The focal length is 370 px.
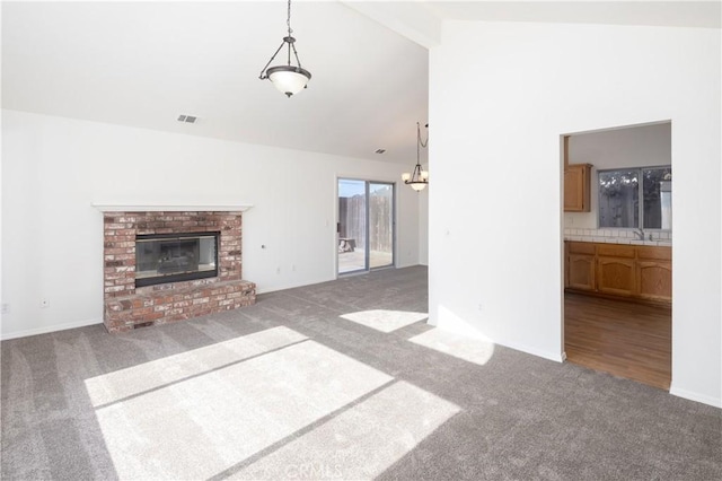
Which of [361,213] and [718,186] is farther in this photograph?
[361,213]

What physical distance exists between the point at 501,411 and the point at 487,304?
1.55m

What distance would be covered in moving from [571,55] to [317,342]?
361 cm

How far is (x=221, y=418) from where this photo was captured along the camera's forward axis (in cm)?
252

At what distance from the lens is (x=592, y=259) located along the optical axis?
585 centimetres

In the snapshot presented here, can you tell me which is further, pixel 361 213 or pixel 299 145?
pixel 361 213

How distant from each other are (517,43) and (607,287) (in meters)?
4.01

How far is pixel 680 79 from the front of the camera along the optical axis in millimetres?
2742

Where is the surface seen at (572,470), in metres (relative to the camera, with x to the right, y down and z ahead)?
(1.14, 1.24, 2.01)

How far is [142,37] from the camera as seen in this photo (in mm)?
3502

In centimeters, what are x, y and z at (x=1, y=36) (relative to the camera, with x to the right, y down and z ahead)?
(-304, -172, 316)

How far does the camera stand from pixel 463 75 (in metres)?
4.08

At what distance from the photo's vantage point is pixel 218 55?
156 inches

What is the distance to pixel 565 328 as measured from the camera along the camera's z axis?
4410mm

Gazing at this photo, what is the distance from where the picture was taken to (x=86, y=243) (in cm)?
458

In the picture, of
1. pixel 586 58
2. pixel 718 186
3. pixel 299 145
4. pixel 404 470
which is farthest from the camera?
pixel 299 145

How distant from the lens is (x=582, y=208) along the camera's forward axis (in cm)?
604

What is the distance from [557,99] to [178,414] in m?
4.01

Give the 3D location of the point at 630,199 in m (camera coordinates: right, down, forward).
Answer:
(4.23, -0.65, 5.87)

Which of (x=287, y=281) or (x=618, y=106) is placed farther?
(x=287, y=281)

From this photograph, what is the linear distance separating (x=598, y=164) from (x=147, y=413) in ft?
22.5

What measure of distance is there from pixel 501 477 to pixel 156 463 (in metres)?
1.88

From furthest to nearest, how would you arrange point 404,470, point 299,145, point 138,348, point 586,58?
point 299,145 → point 138,348 → point 586,58 → point 404,470
